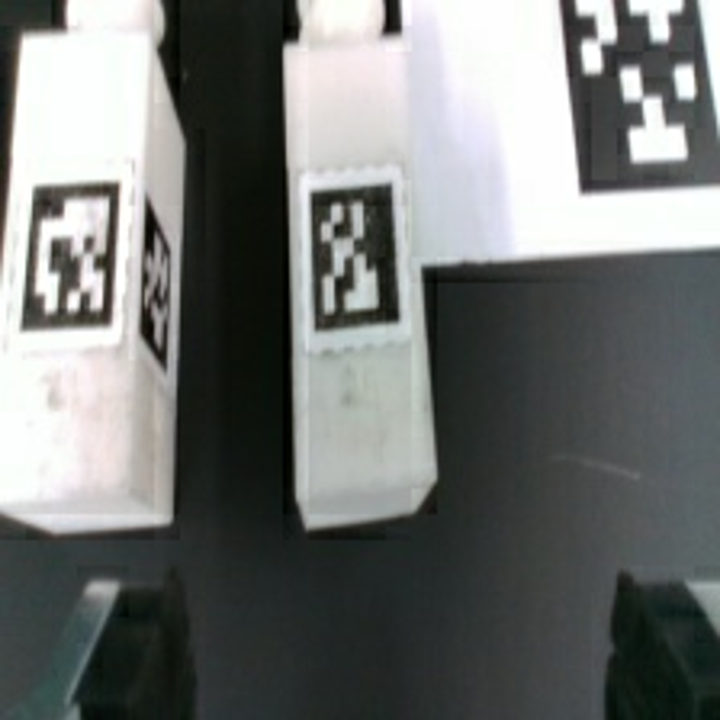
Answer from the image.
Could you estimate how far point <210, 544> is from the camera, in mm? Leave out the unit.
135

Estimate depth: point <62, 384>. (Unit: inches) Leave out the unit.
4.3

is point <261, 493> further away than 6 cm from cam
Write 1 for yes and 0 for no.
1

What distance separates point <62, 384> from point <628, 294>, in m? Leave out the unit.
0.151

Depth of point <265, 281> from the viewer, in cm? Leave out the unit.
14.8

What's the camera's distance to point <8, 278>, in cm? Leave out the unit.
11.2

